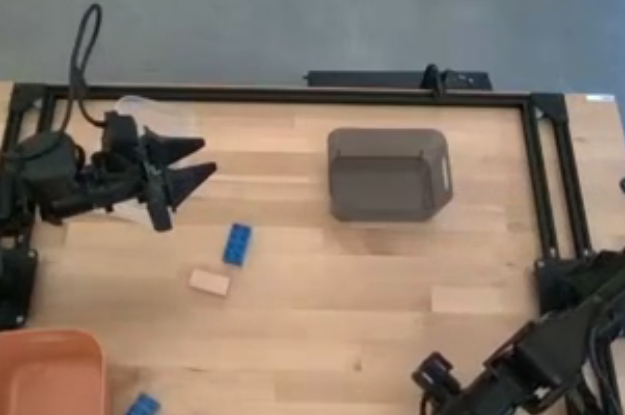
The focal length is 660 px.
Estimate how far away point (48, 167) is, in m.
0.714
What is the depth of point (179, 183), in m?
0.812
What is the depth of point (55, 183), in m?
0.728
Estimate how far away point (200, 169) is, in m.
0.814
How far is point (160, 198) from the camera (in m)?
0.750
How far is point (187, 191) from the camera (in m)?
0.820
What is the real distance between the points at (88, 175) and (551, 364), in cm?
57.2
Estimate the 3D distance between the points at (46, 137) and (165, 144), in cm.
16.8
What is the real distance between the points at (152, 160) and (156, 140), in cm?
3.5
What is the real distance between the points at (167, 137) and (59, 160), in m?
0.174
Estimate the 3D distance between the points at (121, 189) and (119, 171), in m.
0.027
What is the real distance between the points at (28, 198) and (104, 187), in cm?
8.8
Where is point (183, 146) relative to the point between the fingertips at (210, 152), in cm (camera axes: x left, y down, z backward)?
3.7, -0.9, -1.5
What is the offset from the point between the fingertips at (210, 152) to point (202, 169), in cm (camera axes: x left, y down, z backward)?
0.7, 2.3, 3.4
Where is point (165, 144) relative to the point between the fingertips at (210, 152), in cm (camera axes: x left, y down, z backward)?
6.0, -1.1, -0.6
